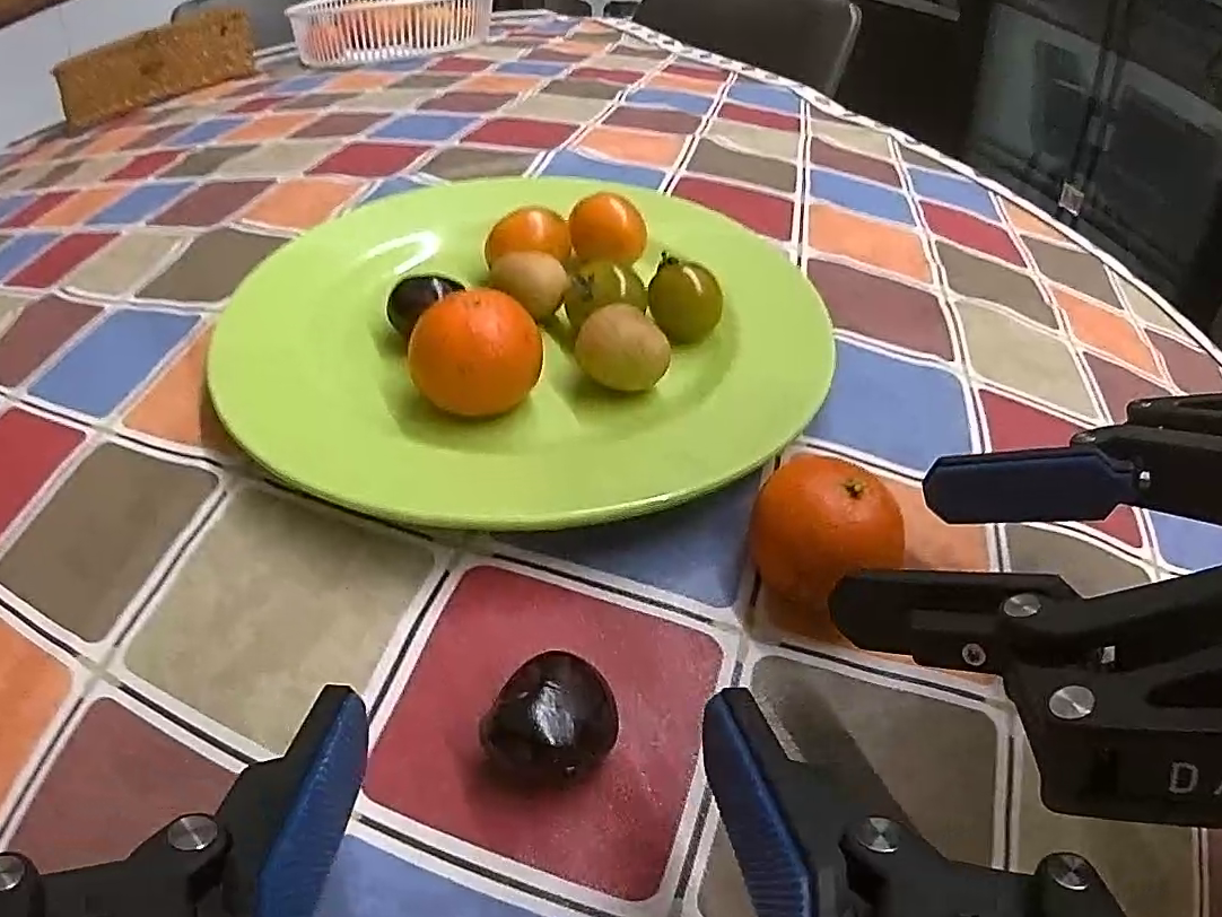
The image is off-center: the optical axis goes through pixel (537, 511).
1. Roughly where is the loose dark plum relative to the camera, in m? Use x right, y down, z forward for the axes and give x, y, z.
(0.003, 0.037, 0.129)
